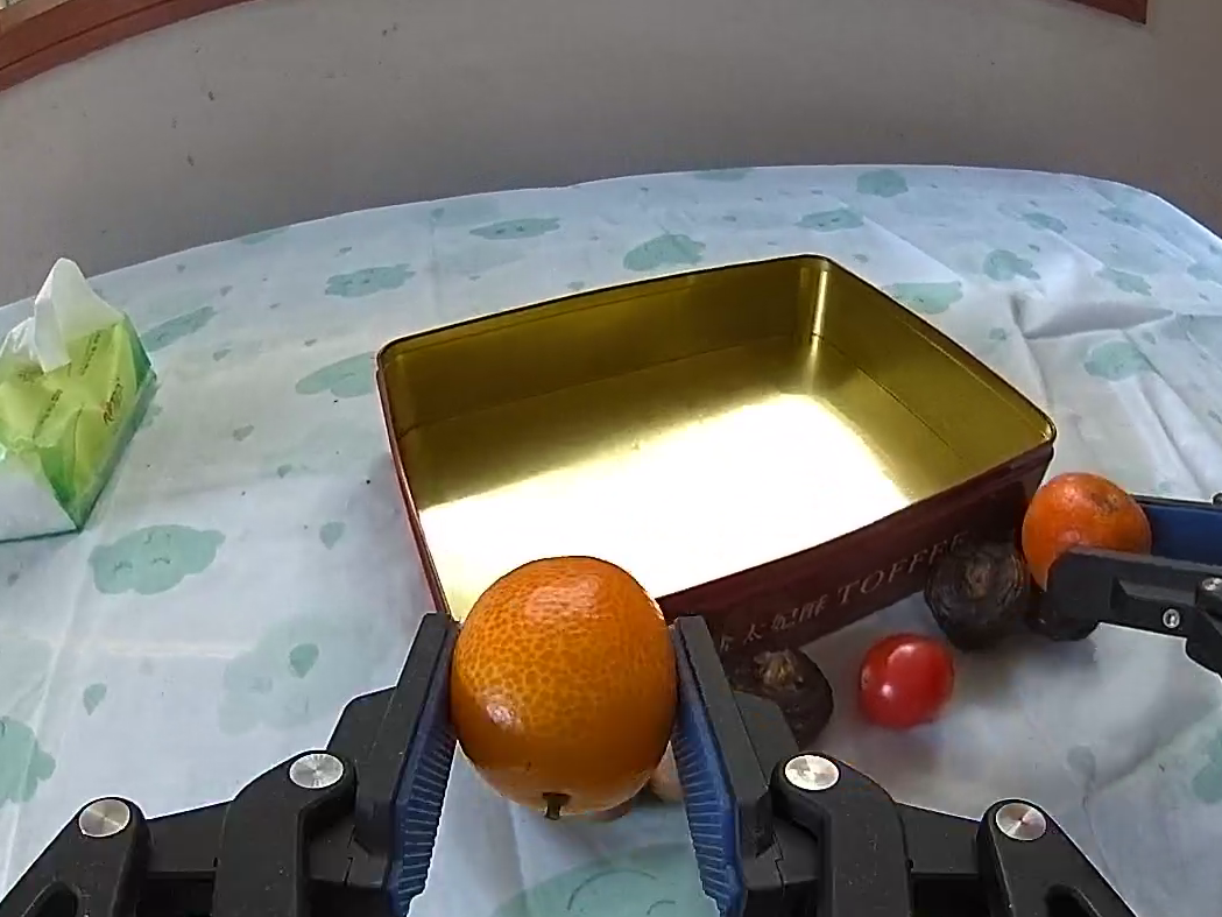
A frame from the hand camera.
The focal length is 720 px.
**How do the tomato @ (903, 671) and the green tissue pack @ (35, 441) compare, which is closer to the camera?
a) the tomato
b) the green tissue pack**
a

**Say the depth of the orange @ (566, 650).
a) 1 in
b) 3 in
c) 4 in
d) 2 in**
c

